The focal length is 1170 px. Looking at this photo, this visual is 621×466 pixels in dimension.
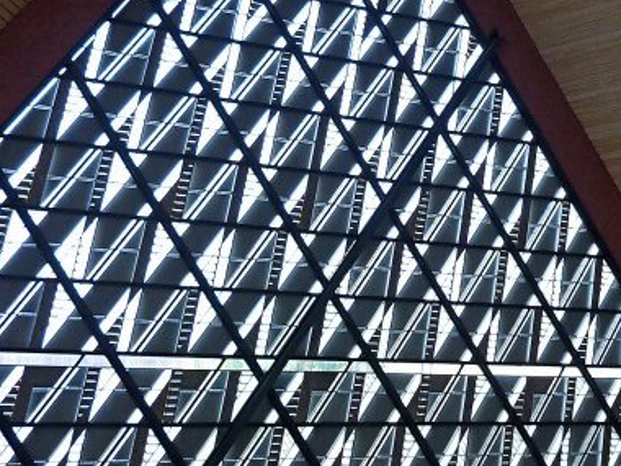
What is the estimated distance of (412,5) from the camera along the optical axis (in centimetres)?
1805

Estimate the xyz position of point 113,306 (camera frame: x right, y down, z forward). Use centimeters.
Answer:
(-254, 94, 1589)

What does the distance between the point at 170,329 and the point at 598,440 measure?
291 inches

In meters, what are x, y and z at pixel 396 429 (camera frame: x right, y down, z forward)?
(1.31, 2.92, 17.65)

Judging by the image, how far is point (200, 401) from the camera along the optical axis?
53.8 feet

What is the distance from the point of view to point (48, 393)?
15499 mm

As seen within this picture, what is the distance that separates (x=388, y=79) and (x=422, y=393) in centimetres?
483

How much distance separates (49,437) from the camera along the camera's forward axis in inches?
610

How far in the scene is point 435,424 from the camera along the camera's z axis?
58.8 ft

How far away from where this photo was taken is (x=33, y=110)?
15384 millimetres

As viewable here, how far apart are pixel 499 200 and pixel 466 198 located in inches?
22.7

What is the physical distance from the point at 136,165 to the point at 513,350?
6721mm

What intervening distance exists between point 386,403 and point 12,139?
21.5ft

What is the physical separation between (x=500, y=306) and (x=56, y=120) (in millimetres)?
7446

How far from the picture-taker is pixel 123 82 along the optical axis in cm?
1592

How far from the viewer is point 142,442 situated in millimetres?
15948

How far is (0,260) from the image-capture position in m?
15.2

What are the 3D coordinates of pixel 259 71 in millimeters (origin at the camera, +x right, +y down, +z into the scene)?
(-729, -2346, 16983)
